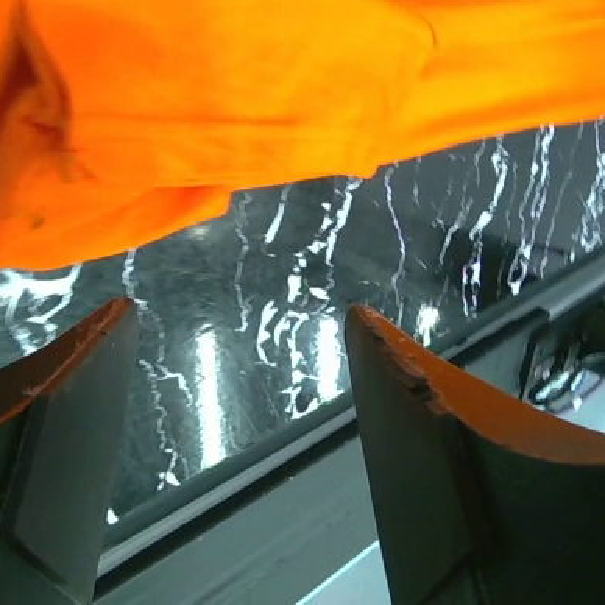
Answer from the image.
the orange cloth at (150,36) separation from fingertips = 9.2 centimeters
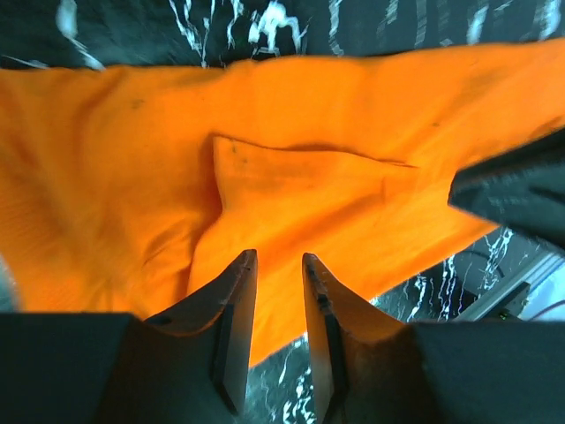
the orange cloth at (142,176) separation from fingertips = 7.2 centimeters
